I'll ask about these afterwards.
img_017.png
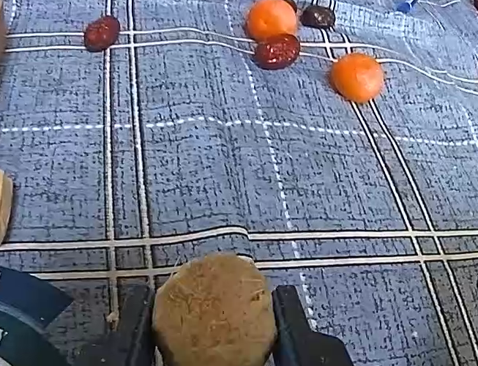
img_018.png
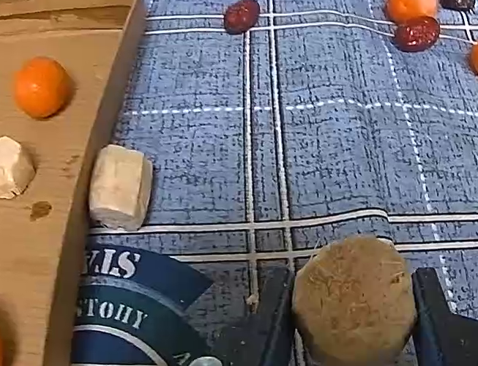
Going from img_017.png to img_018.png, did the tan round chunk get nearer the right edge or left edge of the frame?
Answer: right edge
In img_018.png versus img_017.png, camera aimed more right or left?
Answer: left
